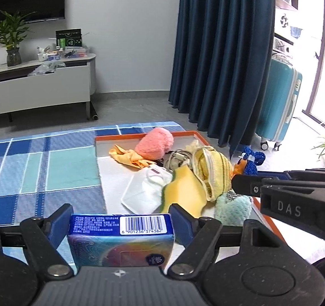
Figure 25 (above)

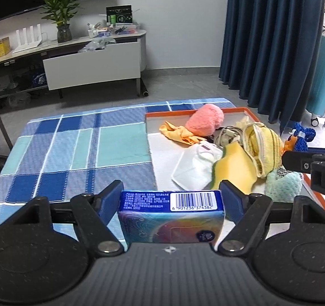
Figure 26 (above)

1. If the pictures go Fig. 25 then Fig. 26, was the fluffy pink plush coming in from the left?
Yes.
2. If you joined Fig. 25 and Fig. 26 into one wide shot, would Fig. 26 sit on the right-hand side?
No.
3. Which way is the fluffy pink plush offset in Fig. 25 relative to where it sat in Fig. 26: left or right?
Left.
